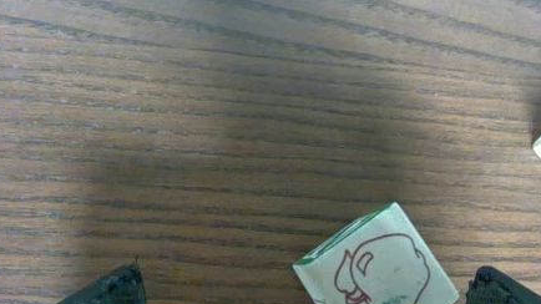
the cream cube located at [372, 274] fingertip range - 0.02 m.
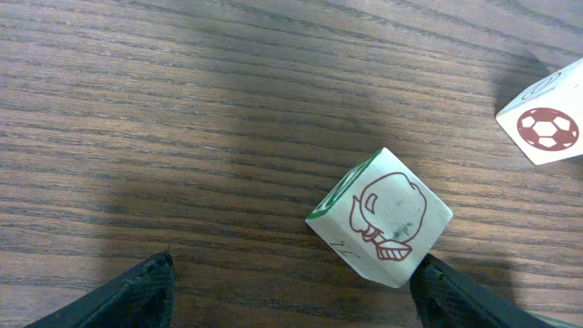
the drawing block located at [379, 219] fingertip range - 0.03 m.
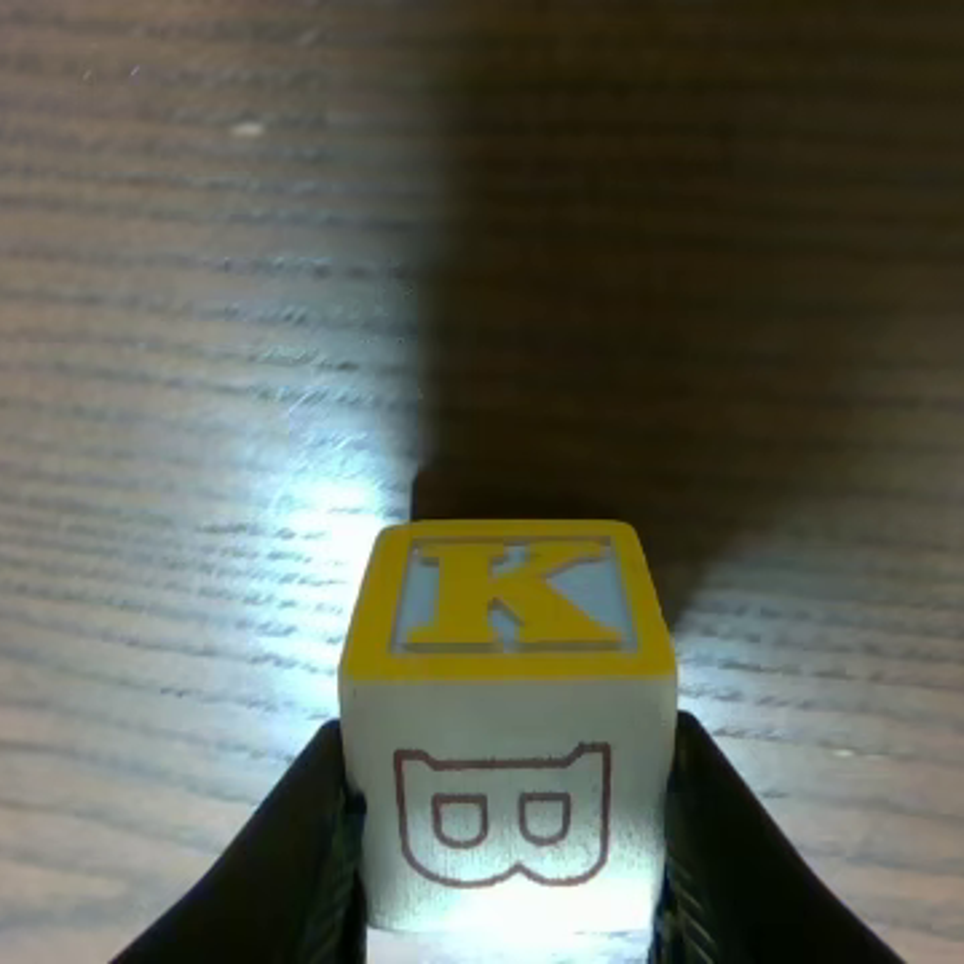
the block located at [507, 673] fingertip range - 0.03 m.
